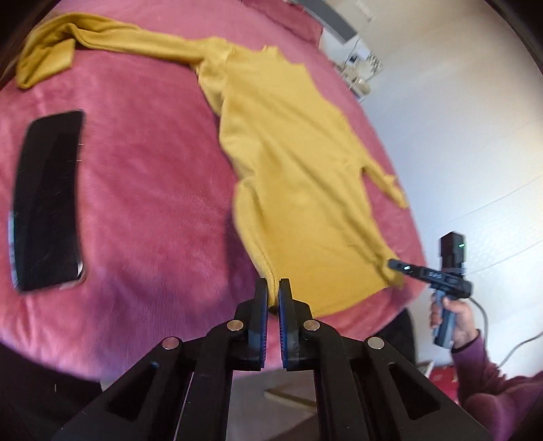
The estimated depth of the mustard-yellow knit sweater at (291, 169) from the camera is 27 centimetres.
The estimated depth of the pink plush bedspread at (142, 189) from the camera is 14 centimetres.
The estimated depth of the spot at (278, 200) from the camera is 24 centimetres.
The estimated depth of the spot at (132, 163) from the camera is 14 centimetres.
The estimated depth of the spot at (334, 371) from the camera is 5 centimetres.
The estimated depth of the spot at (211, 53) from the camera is 23 centimetres.
